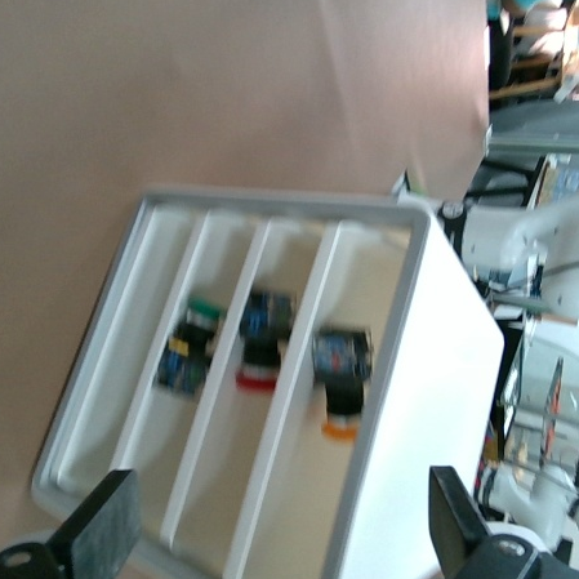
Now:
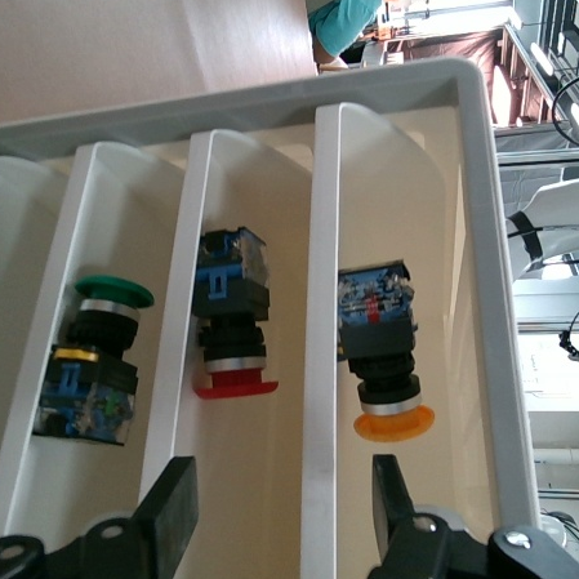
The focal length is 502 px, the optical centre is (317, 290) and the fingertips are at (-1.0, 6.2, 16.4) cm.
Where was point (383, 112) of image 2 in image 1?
[376, 225]
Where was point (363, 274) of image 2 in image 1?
[336, 335]
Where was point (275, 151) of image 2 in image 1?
[313, 233]
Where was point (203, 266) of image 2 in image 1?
[248, 312]
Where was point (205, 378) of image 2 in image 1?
[243, 374]
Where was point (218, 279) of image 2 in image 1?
[255, 321]
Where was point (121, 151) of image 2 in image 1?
[227, 216]
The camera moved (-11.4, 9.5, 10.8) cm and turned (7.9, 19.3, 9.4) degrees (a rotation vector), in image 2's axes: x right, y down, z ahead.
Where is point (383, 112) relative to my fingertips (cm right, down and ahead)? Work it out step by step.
Same point in image 1: (376, 225)
Lens distortion: small
Without the rotation = (376, 225) rotated by (-7.9, -19.3, -9.4) degrees = (200, 300)
Shift in y = 300 - 112 = 188 px
Pixels from centre = 300 - 290 = 10 px
Depth = (focal length · move down - pixels from centre · move ahead) / shift = (502 · 9.5 - 10 · 10.8) / 188 = (4769 - 108) / 188 = 4661 / 188 = 24.8 cm
Right of the camera = (x - centre x) · depth / focal length = (383 - 317) · 24.8 / 502 = 3.3 cm
Down from the camera = (y - centre y) · depth / focal length = (112 - 290) · 24.8 / 502 = -8.8 cm
Offset = (right, down, depth) - fingertips = (3.3, -8.8, 24.8) - (-1.0, 6.2, 16.4) = (4.3, -15.0, 8.4) cm
Would the fingertips close on that exact spot? no
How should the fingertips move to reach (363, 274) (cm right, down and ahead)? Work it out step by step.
Same point in image 1: (336, 335)
Lens distortion: small
Without the rotation = (336, 335) rotated by (-7.9, -19.3, -9.4) degrees = (175, 421)
Shift in x = 175 - 363 = -188 px
Pixels from centre = 175 - 317 = -142 px
Depth = (focal length · move right - pixels from centre · move ahead) / shift = (502 · (-11.4) - (-142) · 10.8) / (-188) = (-5722.8 - (-1533.6)) / (-188) = -4189.2 / (-188) = 22.3 cm
Right of the camera = (x - centre x) · depth / focal length = (363 - 317) · 22.3 / 502 = 2.0 cm
Down from the camera = (y - centre y) · depth / focal length = (274 - 290) · 22.3 / 502 = -0.7 cm
Offset = (right, down, depth) - fingertips = (2.0, -0.7, 22.3) - (-1.0, 6.2, 16.4) = (3.0, -6.9, 5.9) cm
Would the fingertips close on that exact spot? no
